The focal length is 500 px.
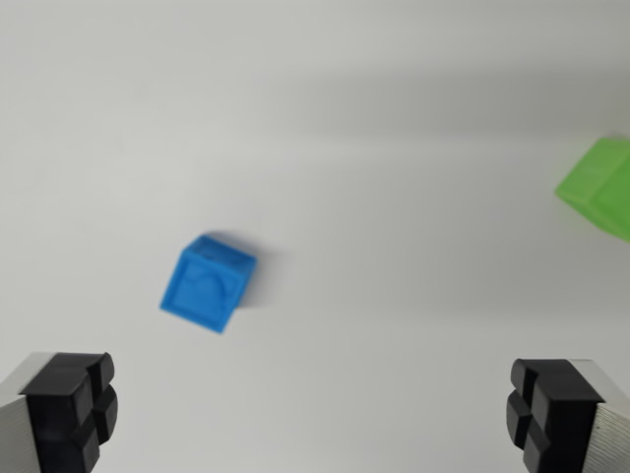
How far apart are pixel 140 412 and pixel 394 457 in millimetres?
247

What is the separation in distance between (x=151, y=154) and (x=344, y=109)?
0.163 metres

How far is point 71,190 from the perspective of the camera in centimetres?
42.4

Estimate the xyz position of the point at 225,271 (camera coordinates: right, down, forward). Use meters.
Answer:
(-0.075, 0.026, 0.384)

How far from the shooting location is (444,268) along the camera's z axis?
0.431m

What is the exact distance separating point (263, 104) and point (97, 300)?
22.9 cm

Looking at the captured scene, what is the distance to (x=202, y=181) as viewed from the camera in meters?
0.418

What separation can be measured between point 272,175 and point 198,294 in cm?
11.3

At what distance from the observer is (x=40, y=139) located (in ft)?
1.355

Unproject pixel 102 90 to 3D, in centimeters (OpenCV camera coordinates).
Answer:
(-17.5, -11.8, 40.1)

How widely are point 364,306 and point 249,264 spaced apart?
0.360 ft

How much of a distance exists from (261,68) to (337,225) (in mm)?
140

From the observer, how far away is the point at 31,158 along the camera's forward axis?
418mm

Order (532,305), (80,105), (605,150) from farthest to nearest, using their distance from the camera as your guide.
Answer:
(532,305)
(80,105)
(605,150)

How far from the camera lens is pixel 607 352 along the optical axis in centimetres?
44.6

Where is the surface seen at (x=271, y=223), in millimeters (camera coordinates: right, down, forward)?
(-44, -13, 425)

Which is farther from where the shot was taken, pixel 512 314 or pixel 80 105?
pixel 512 314

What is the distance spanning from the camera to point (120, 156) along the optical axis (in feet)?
1.360

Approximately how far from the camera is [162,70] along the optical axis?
39.5 cm

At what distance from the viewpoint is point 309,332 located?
45.0cm

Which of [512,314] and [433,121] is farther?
[512,314]

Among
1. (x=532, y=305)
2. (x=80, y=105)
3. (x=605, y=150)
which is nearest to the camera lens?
(x=605, y=150)
